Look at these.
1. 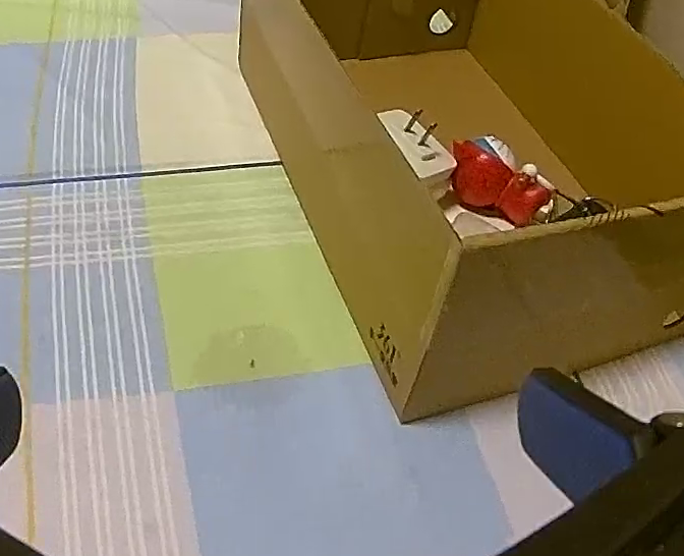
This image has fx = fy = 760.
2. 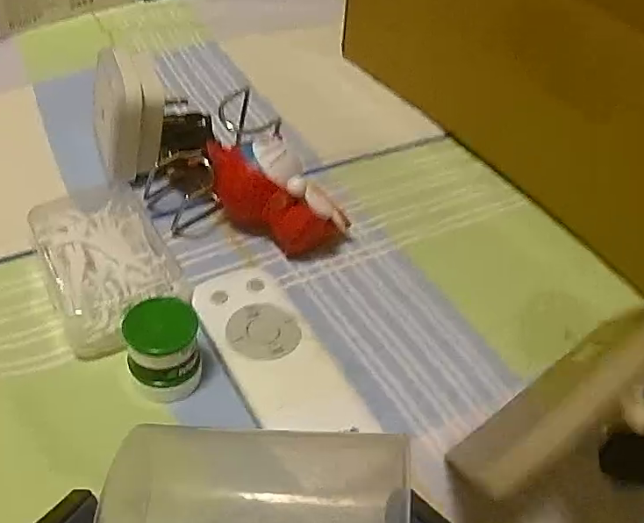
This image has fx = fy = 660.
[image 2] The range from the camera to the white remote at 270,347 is eleven inches.
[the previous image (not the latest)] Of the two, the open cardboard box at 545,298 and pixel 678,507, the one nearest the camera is pixel 678,507.
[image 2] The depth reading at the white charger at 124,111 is thirteen inches.
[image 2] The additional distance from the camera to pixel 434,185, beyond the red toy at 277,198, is three inches.
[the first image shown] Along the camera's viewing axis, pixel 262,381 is sixteen inches out.
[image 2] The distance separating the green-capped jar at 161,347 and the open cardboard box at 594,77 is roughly ten inches.
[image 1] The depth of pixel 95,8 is twenty-five inches.
